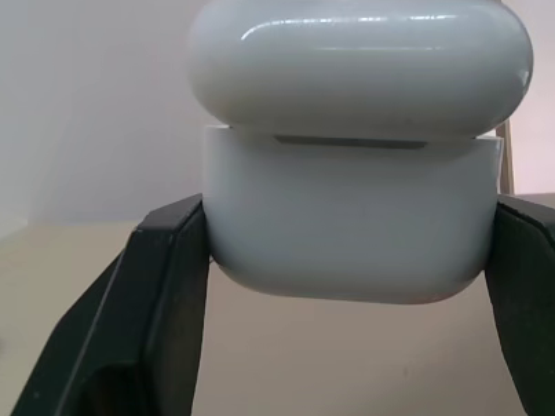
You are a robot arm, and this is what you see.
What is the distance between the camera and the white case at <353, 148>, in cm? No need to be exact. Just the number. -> 8
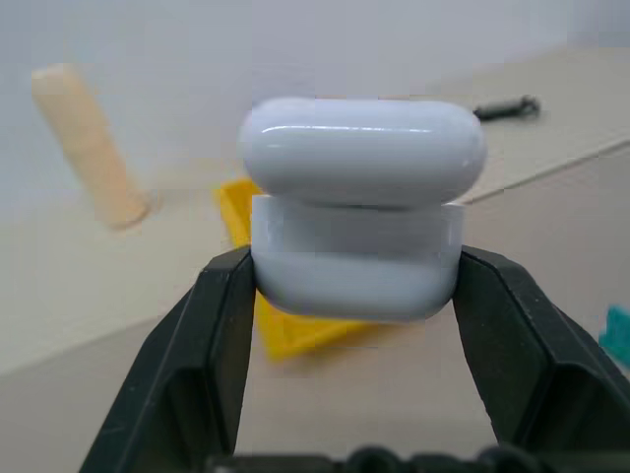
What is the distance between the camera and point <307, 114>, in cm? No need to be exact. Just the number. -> 7
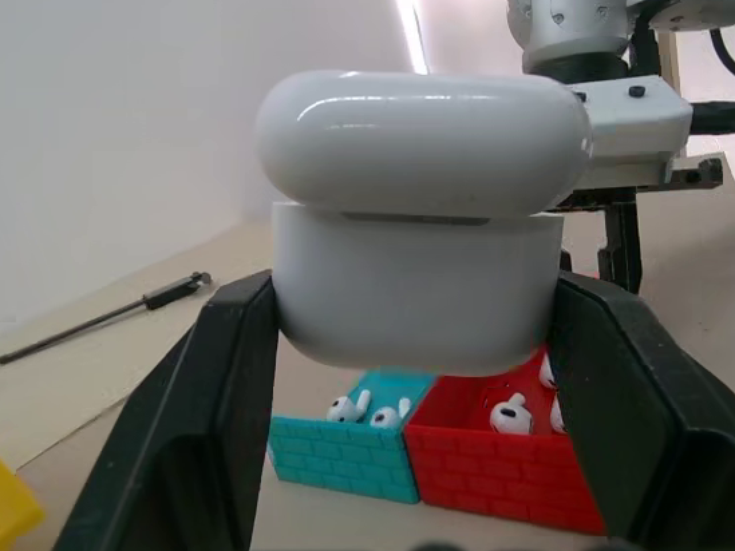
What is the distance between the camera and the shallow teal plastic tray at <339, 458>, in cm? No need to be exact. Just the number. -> 21
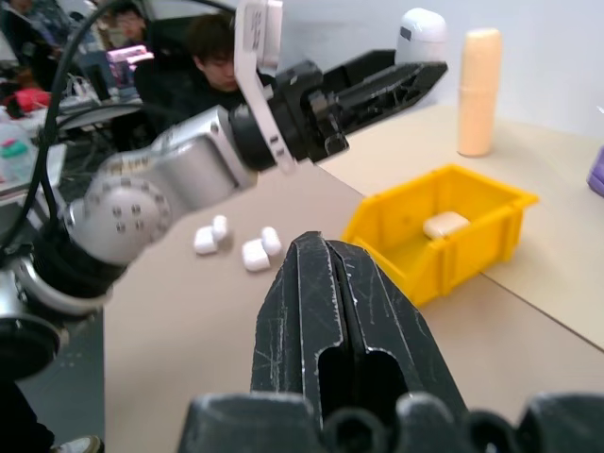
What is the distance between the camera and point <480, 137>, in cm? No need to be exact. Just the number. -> 61
